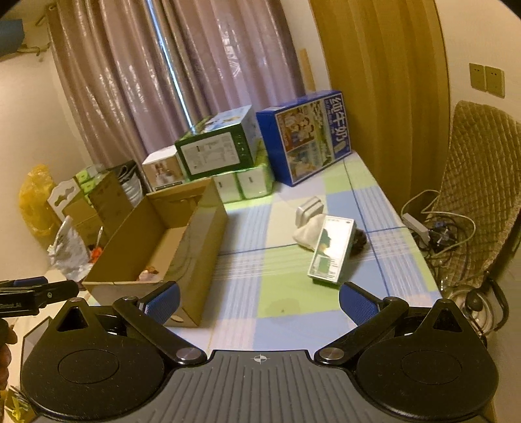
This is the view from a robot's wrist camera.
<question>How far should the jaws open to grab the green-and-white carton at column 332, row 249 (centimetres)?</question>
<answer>Probably around 5.9 cm.</answer>
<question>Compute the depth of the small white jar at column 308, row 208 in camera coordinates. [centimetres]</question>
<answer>50.0 cm from the camera.</answer>
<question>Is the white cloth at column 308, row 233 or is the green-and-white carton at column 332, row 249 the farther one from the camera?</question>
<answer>The farther one is the white cloth.</answer>
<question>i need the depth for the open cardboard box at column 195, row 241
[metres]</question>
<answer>0.450 m.</answer>
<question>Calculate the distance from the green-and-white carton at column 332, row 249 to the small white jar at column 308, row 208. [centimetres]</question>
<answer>Close to 12.8 cm.</answer>
